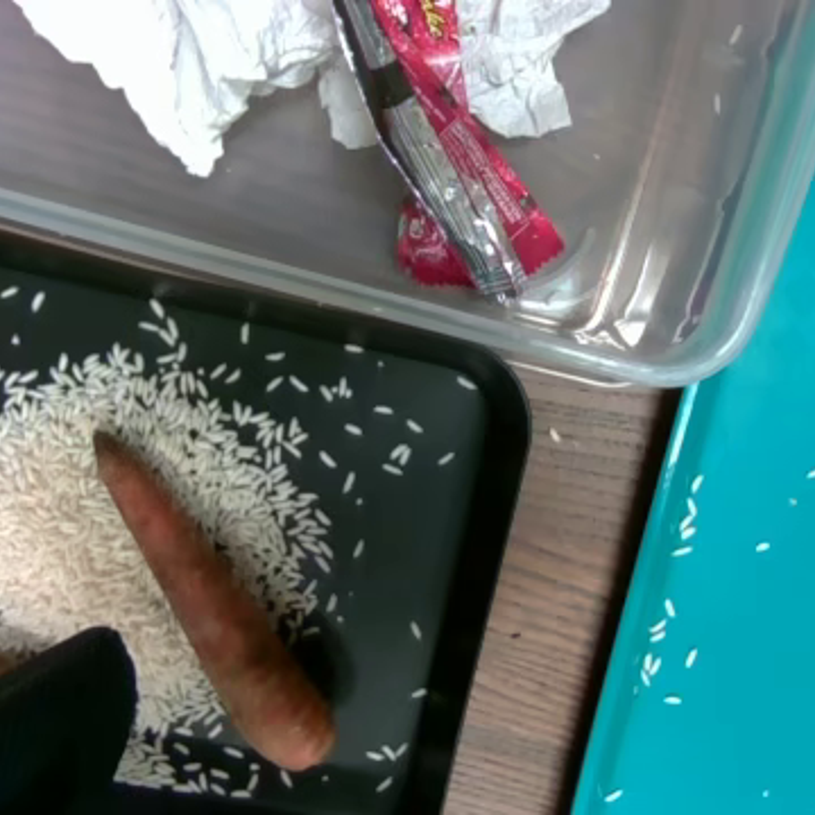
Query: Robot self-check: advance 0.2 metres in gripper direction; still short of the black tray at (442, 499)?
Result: No
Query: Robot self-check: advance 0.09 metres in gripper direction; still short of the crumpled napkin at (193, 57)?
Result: Yes
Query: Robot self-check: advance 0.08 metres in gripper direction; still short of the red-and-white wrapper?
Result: Yes
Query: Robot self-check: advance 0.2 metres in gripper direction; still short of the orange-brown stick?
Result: No
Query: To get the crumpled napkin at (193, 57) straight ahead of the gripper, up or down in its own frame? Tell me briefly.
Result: Go up.
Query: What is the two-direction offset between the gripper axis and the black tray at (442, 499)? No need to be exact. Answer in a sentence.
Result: The gripper should go 0.02 metres to the left and 0.07 metres down.
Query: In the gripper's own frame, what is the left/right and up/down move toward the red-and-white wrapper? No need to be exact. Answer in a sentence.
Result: Getting the TCP in line with the red-and-white wrapper takes 0.01 metres to the left and 0.04 metres up.
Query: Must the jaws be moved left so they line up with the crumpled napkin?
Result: Yes
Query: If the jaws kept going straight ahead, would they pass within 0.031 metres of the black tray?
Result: No
